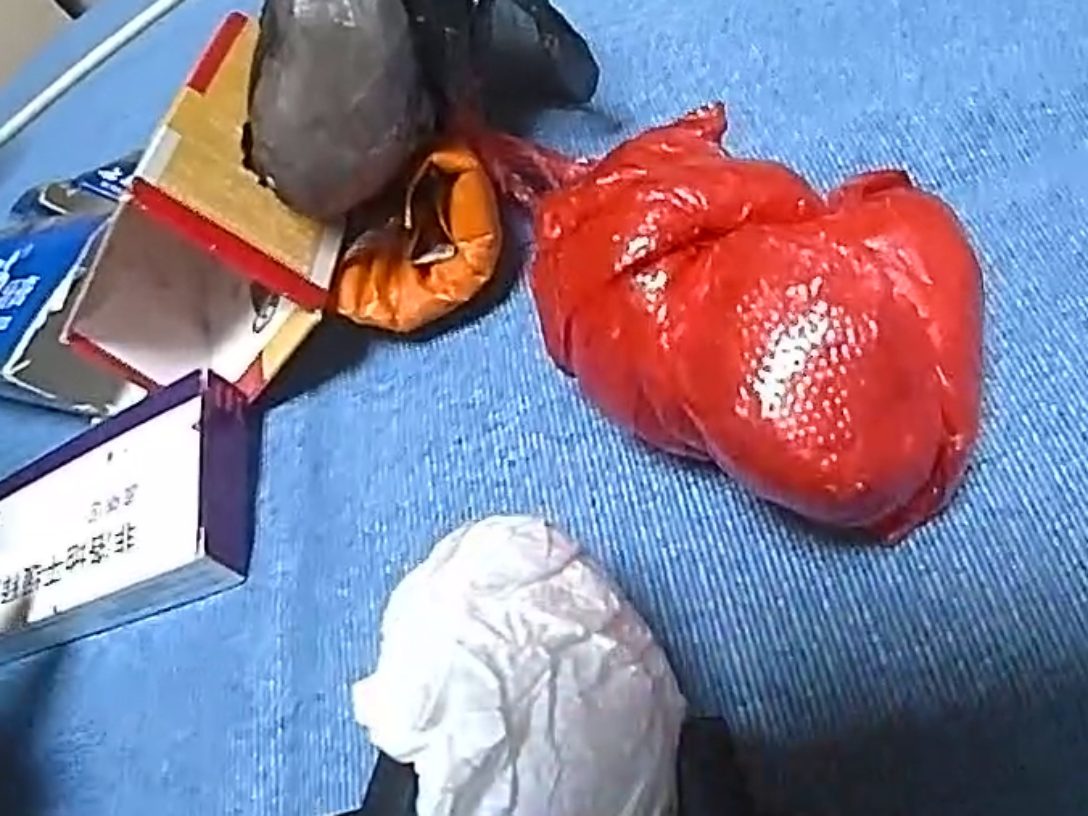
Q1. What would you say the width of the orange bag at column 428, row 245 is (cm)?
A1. About 2.6 cm.

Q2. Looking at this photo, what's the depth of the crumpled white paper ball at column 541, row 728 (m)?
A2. About 0.098 m.

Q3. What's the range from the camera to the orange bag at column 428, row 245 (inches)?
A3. About 7.5 in.

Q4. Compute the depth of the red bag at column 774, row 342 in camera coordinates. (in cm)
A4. About 11.6 cm.

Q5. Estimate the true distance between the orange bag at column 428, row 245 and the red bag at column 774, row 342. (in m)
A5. About 0.095 m.

